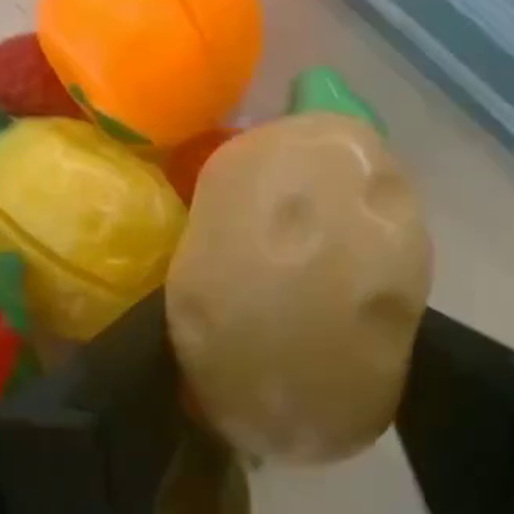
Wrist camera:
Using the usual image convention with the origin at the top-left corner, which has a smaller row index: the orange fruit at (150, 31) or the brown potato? the orange fruit
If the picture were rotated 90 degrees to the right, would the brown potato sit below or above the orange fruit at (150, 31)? below
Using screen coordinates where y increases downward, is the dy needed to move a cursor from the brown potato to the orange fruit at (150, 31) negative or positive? negative
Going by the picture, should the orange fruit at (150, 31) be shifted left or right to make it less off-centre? right
